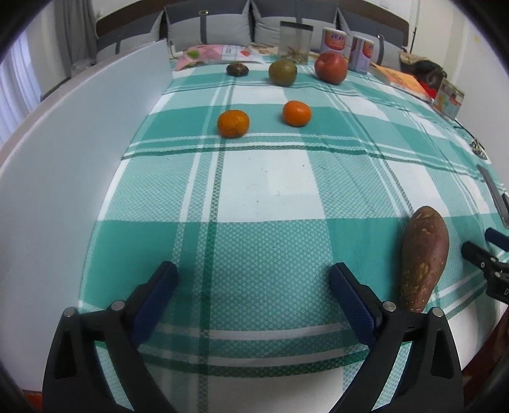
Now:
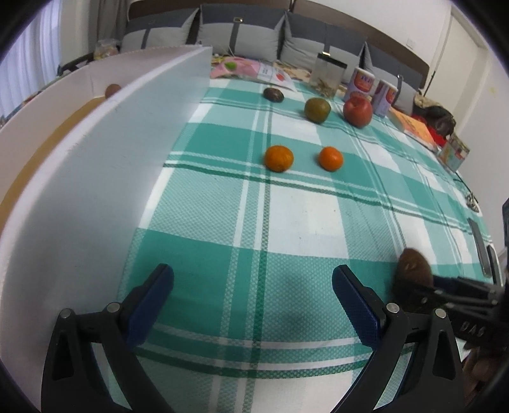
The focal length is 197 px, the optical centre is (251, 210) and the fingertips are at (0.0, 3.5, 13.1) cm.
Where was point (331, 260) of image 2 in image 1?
[301, 222]
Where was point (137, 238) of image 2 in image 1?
[96, 231]
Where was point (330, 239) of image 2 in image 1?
[298, 198]
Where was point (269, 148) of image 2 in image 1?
[221, 115]
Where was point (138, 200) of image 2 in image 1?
[95, 195]
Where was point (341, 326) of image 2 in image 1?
[318, 308]
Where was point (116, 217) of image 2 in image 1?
[70, 214]
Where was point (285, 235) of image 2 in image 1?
[240, 201]
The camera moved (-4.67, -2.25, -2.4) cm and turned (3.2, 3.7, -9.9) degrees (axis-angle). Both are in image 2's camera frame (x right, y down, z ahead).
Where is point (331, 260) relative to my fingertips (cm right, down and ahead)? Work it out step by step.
Match in image 1: (301, 222)
Lens distortion: too large to triangulate
Depth by eye ≈ 15.6 cm
Right of the camera ≈ 6.9 cm
Down from the camera ≈ 4.4 cm
From the fingertips = (right, down, depth) − fingertips = (6.9, 4.4, 15.6) − (0.0, 3.5, 13.1) = (6.9, 0.9, 2.5) cm
Would closing now pinch that exact spot? no
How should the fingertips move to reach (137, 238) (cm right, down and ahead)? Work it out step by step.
Match in image 1: (96, 231)
Lens distortion: too large to triangulate
Depth by eye ≈ 14.1 cm
Right of the camera ≈ -9.4 cm
Down from the camera ≈ 2.4 cm
From the fingertips = (right, down, depth) − fingertips = (-9.4, 2.4, 14.1) − (0.0, 3.5, 13.1) = (-9.4, -1.1, 1.0) cm
Would closing now pinch that exact spot? no
